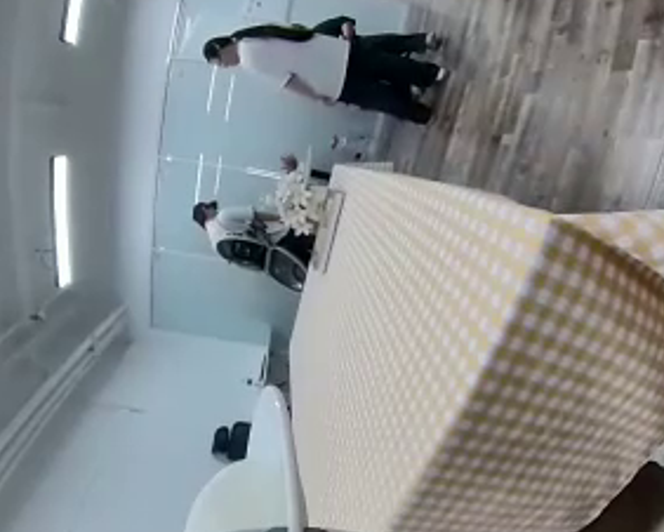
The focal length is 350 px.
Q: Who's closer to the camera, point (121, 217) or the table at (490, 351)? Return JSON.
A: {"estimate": "table at (490, 351)"}
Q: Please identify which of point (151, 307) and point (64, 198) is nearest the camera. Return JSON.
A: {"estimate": "point (64, 198)"}
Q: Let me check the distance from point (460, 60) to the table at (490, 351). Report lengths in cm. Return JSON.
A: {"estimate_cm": 247}
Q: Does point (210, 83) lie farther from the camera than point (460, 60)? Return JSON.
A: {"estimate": true}
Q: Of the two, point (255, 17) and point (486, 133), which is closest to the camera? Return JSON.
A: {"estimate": "point (486, 133)"}
